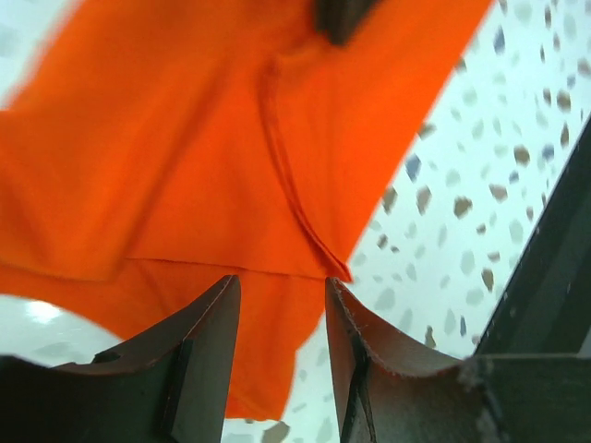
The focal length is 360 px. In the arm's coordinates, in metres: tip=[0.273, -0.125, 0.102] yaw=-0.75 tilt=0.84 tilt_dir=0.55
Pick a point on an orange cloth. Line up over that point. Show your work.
Orange cloth: pixel (189, 142)
Where the gripper would land: (249, 259)
Offset right in the picture ≈ -0.035 m
Offset up in the picture ≈ 0.070 m
Picture right, in the arm's axes = (cos(yaw), sin(yaw)) = (cos(-0.75), sin(-0.75)) = (0.732, -0.682)
Picture up, in the arm's axes = (-sin(yaw), cos(yaw)) = (0.682, 0.732)
Move = offset right × picture right + offset up × picture up = -0.035 × (0.732, -0.682) + 0.070 × (0.682, 0.732) = (0.022, 0.075) m
Target = tip + move = (0.273, -0.125) + (0.022, 0.075) = (0.295, -0.050) m
Length of the move = √(0.022² + 0.075²) = 0.078 m
Lined up before moving (within 0.02 m)? 0.078 ≥ 0.02, so no
